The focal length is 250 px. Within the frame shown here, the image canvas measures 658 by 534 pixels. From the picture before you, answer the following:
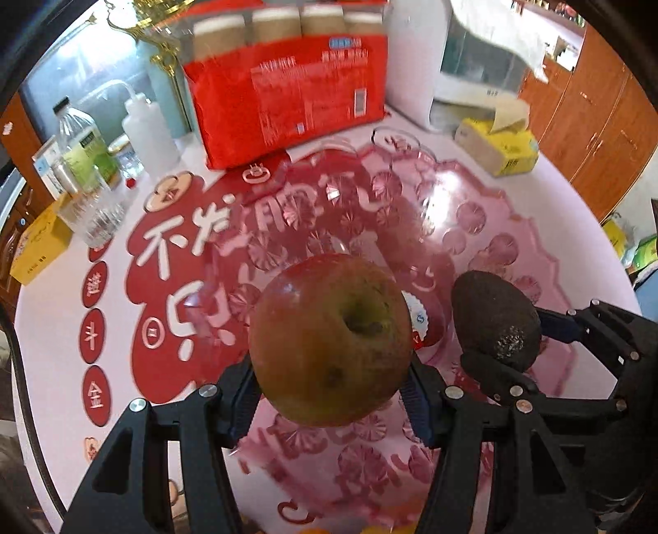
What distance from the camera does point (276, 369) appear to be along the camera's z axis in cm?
7.4

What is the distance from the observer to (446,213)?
211 millimetres

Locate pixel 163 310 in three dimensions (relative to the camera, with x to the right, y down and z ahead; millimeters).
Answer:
(-153, 30, 199)

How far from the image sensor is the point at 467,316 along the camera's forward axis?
140 millimetres

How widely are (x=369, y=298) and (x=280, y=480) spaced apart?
0.528ft

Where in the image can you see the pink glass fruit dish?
(473, 214)

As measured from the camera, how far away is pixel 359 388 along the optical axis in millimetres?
72

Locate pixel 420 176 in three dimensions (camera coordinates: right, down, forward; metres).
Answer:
(0.084, -0.094, 0.206)

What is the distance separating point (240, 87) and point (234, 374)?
0.27 meters

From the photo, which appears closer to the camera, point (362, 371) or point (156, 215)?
point (362, 371)

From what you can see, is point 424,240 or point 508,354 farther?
point 424,240

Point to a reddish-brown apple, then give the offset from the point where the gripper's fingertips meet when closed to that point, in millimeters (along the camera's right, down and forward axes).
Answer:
[331, 339], offset (1, -17, -59)

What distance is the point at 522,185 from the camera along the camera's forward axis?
301mm

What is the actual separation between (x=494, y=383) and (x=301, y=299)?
4.43 inches

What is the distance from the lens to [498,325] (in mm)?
122

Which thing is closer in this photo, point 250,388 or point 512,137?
point 250,388

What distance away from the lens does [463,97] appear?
0.871ft

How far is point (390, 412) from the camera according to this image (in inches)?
6.55

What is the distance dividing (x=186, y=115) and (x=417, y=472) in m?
0.59
